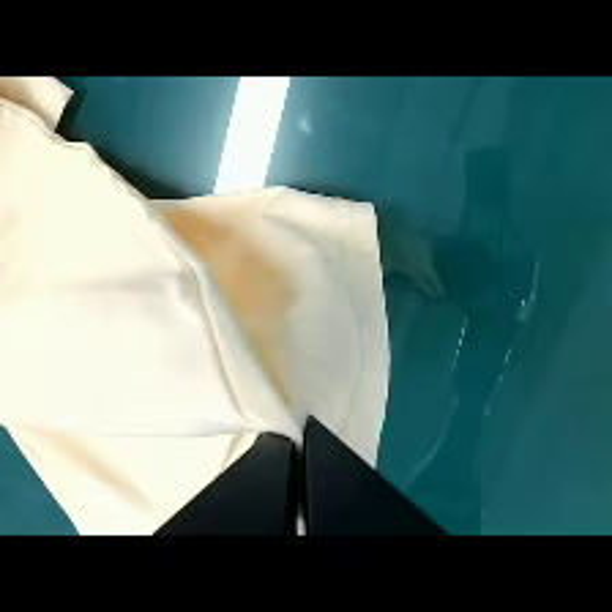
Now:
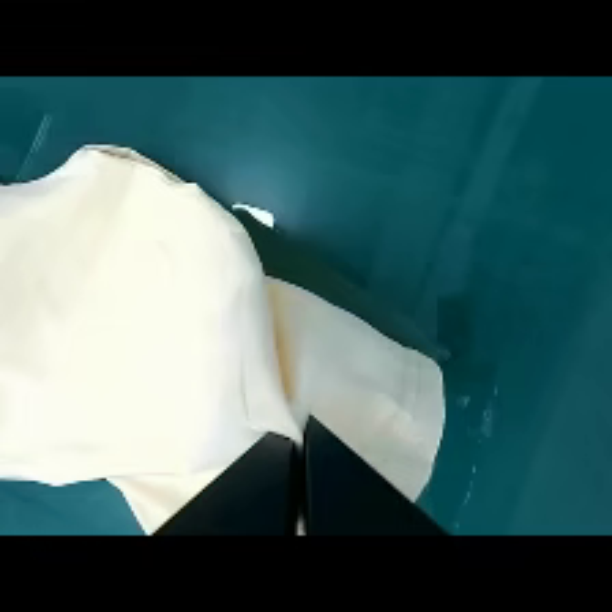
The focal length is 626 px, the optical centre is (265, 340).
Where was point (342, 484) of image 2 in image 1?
on the gripper
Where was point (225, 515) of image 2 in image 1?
on the gripper
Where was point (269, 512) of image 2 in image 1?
on the gripper
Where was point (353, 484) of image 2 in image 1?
on the gripper
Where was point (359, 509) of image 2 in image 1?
on the gripper
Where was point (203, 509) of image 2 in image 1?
on the gripper
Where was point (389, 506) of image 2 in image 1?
on the gripper
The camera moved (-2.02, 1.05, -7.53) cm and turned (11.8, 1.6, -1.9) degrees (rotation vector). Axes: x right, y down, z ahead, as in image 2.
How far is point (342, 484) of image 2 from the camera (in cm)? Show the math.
Match in image 1: it moves with the camera, so can't triangulate
Depth by eye: about 12.2 cm
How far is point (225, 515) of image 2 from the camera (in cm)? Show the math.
Match in image 1: it moves with the camera, so can't triangulate
Depth by eye: about 11.1 cm
